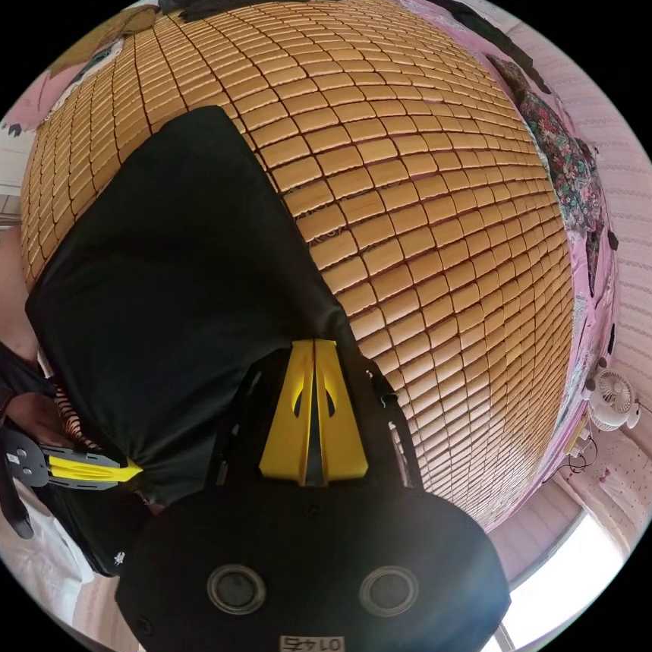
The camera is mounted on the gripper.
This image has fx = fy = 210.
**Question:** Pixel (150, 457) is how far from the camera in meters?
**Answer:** 0.161 m

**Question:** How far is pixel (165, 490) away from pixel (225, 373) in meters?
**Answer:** 0.209 m

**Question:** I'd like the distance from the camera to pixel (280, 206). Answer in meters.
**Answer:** 0.141 m

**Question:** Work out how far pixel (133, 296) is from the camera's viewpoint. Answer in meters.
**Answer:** 0.131 m

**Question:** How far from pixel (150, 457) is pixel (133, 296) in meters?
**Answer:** 0.182 m

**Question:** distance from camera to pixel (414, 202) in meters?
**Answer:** 0.169 m

